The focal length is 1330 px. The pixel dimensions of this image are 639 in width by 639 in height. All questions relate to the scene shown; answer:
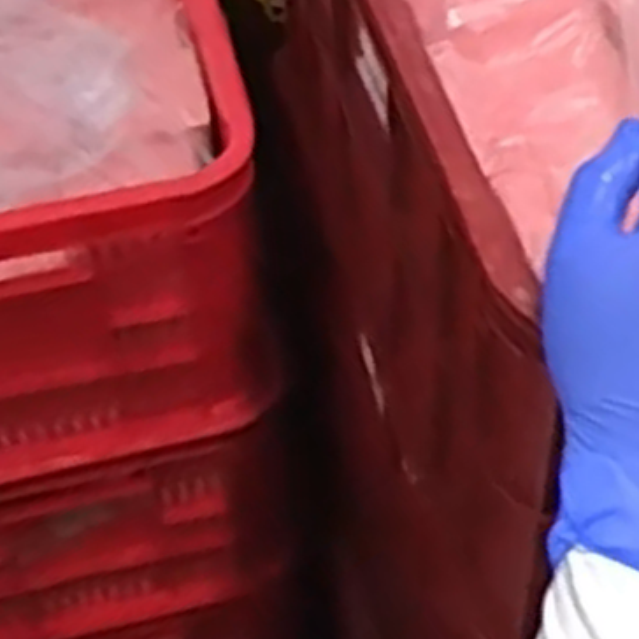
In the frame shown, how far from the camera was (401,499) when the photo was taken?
2.998 feet

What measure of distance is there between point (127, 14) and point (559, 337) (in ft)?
2.24

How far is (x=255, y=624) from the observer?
130.2cm

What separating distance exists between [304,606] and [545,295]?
922 mm

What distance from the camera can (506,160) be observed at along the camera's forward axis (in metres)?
0.58

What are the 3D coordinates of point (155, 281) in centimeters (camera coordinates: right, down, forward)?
(-11.3, -2.6, 91.5)

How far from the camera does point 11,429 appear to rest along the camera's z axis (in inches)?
39.44

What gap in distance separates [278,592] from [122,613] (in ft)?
0.49

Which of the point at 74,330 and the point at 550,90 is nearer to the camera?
the point at 550,90

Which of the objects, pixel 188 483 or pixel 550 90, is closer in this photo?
pixel 550 90

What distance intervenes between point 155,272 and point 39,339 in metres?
0.10

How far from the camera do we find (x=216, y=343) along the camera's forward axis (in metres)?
0.97

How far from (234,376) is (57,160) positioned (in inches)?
8.30

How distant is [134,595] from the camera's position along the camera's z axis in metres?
1.21

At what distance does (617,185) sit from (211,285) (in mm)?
500

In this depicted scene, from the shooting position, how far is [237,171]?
0.86m

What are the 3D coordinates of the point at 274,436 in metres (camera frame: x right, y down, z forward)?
(-0.036, 0.093, 1.072)

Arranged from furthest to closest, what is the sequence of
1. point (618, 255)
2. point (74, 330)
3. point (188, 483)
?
point (188, 483) > point (74, 330) > point (618, 255)

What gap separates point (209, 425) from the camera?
1041 mm

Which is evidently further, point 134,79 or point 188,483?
point 188,483

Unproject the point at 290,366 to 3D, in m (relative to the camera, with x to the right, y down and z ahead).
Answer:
(-0.022, 0.035, 1.016)

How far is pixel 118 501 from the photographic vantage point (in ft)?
3.56

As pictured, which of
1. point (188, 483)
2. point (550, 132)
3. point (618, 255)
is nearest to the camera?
point (618, 255)
